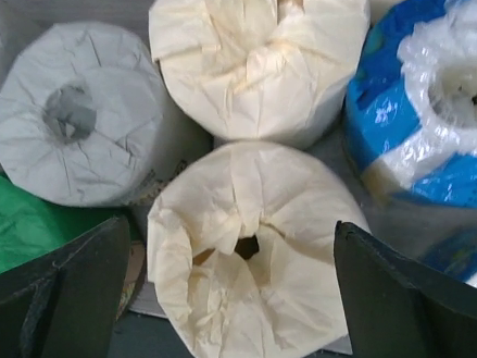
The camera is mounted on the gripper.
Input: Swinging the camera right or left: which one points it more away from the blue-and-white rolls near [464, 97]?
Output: Left.
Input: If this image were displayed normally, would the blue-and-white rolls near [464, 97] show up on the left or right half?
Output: Right.
